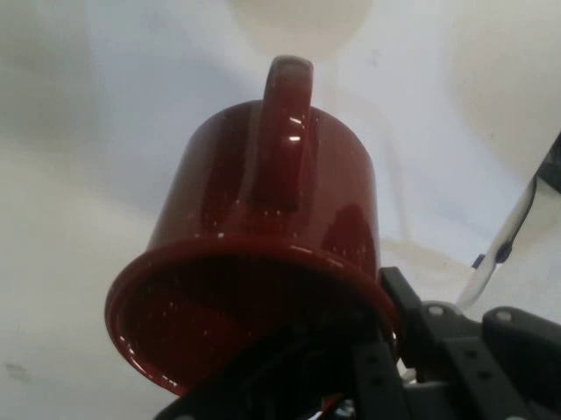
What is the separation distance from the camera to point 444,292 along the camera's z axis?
385 mm

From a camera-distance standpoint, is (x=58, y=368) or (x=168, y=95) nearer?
(x=168, y=95)

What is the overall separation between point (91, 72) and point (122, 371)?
249mm

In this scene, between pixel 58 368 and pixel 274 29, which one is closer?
pixel 274 29

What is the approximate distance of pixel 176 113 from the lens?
33.0 centimetres

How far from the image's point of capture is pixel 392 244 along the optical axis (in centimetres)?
36.6

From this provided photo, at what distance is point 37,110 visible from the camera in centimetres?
33.1

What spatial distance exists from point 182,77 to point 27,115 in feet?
0.33

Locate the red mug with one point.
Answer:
(264, 227)

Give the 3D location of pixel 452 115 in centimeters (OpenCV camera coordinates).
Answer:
(10.3, -5.7, 32.1)

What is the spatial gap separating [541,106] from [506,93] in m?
0.02

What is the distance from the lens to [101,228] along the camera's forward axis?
370mm

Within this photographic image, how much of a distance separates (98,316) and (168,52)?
0.709 feet

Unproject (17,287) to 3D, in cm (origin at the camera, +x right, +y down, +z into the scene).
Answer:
(-19.6, 5.9, 40.0)

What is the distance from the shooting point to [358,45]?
305 millimetres

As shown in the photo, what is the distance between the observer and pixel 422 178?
34.2cm

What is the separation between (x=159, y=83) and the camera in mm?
321

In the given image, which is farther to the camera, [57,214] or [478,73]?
[57,214]
